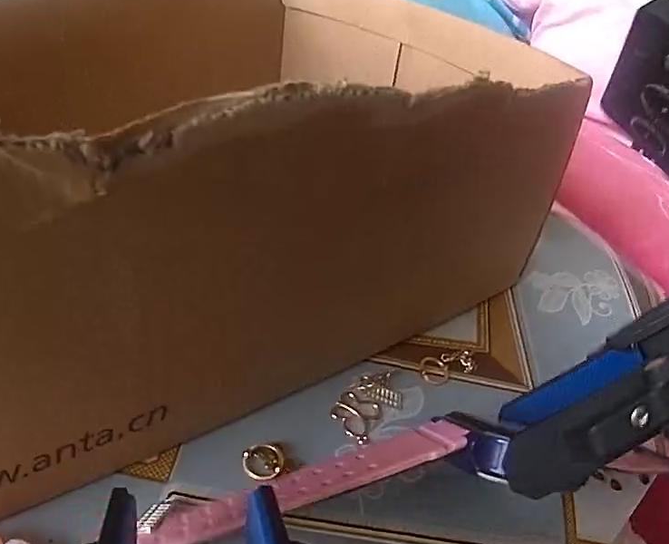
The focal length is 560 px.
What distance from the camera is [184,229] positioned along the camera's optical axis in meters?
0.116

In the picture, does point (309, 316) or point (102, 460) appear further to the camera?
point (309, 316)

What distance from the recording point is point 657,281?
1.059ft

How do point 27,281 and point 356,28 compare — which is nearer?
point 27,281

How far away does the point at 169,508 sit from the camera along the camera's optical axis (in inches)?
5.80

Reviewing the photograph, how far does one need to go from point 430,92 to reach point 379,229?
4.4 cm

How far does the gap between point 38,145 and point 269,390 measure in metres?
0.119

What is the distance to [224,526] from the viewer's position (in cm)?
13.9

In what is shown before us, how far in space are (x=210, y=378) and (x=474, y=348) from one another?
0.130 metres

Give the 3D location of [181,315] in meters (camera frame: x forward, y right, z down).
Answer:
(0.132, -0.037, 0.010)

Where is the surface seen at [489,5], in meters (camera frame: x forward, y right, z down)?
(0.605, 0.203, -0.321)

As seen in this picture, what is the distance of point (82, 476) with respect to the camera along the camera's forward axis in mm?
141

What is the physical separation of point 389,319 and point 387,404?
0.031 metres

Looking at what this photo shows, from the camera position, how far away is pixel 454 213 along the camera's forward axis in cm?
19.3

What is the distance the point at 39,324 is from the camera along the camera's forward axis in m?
0.103

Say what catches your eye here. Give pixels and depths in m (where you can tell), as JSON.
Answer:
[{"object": "brooch", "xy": [370, 399], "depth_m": 0.202}, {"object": "cardboard box", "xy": [93, 272], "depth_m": 0.106}, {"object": "ring", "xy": [263, 462]}, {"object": "small chain", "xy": [447, 364]}]

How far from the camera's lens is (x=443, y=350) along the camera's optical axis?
0.234 meters

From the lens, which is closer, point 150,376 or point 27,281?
point 27,281
